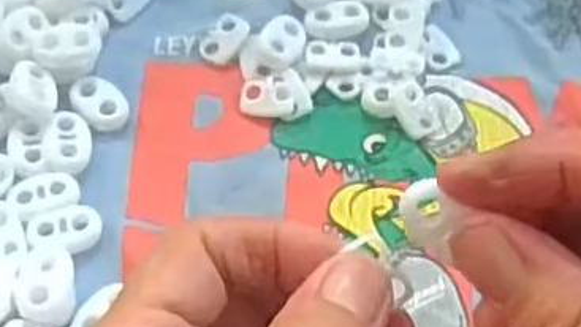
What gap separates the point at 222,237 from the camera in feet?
0.72

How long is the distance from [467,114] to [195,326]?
0.14 metres

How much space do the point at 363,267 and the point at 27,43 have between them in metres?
0.15

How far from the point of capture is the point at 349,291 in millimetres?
207

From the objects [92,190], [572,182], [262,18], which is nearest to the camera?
[572,182]

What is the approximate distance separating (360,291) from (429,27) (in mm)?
149

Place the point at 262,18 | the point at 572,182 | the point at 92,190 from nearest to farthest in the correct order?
the point at 572,182 → the point at 92,190 → the point at 262,18

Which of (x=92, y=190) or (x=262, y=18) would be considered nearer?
(x=92, y=190)

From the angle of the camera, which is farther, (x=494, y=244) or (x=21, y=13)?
(x=21, y=13)

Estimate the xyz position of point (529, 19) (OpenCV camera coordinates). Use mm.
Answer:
(85, -51, 336)

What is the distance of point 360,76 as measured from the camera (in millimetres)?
316

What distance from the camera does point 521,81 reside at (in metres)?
0.32

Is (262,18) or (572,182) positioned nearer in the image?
(572,182)

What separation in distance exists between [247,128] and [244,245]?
9.3 centimetres

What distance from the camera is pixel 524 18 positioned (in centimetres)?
33.6

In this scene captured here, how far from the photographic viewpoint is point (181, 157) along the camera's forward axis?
0.987 ft

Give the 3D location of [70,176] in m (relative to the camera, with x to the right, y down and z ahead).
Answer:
(-0.069, 0.004, 0.290)

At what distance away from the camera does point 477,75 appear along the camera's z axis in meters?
0.32

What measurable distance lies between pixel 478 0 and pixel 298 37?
0.228ft

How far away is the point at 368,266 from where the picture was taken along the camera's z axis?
0.695 ft

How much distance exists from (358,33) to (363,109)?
0.03 m

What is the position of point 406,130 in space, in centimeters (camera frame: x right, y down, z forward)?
(3.8, -1.1, 30.7)

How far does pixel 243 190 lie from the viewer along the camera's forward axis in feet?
0.97
